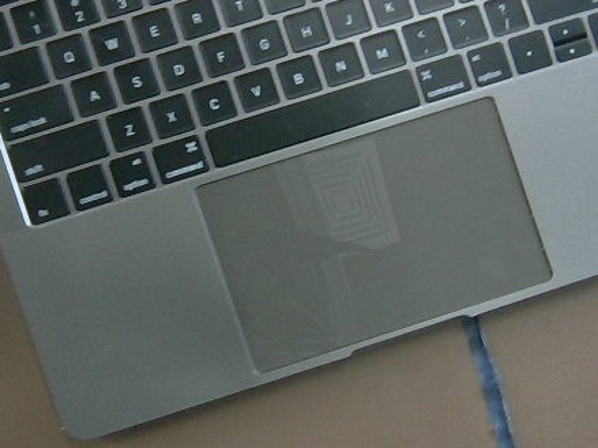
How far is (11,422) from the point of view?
0.872 ft

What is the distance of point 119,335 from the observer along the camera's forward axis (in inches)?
10.59

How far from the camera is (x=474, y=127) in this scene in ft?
0.915

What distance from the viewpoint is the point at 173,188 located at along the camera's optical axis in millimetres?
272

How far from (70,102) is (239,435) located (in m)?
0.160

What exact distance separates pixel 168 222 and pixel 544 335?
0.565 ft

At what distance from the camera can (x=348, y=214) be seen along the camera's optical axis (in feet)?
0.903

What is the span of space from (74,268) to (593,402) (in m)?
0.234

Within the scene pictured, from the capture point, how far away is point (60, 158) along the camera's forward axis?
0.885 feet

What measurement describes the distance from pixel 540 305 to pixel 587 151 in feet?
0.233

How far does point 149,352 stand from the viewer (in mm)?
269

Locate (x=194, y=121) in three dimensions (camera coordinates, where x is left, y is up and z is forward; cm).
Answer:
(4.5, 4.4, 27.3)

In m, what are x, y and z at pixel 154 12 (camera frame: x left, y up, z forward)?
(0.062, 0.091, 0.274)

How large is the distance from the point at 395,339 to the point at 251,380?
0.214ft

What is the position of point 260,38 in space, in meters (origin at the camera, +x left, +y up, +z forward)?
(0.016, 0.080, 0.276)

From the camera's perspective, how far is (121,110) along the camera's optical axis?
0.892 feet

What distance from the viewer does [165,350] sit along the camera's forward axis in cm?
26.9

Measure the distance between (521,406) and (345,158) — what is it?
0.438 feet
